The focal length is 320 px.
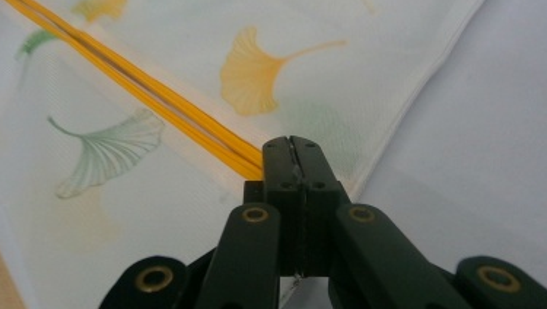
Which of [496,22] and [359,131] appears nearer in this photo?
[359,131]

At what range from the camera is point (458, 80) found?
12.3cm

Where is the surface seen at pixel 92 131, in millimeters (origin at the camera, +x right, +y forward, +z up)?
(-93, 159, 12)

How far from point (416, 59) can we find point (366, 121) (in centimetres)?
4.2

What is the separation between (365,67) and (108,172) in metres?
0.12

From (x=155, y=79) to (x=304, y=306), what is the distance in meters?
0.13

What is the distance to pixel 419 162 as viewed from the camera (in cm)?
11.3

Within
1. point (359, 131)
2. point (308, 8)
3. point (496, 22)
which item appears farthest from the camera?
point (308, 8)

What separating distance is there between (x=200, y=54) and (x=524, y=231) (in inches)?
5.91

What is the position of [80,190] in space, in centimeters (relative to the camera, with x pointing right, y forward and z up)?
(-8.8, 14.2, -1.6)

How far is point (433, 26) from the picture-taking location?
13.7 centimetres

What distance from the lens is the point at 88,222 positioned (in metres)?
0.13

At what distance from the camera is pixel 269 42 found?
0.15 metres

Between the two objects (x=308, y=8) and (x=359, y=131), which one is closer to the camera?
(x=359, y=131)

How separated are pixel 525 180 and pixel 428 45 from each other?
6.4cm

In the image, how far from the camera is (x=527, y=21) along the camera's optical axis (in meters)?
0.13

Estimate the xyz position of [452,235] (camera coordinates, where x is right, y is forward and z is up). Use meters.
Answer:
(0.056, 0.101, -0.025)

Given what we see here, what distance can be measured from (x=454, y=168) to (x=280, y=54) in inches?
3.36

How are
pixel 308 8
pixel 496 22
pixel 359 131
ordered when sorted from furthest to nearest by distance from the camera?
pixel 308 8, pixel 496 22, pixel 359 131

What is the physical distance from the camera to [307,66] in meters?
0.14

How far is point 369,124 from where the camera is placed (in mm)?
114

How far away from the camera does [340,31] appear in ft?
0.48

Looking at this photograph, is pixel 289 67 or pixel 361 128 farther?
pixel 289 67
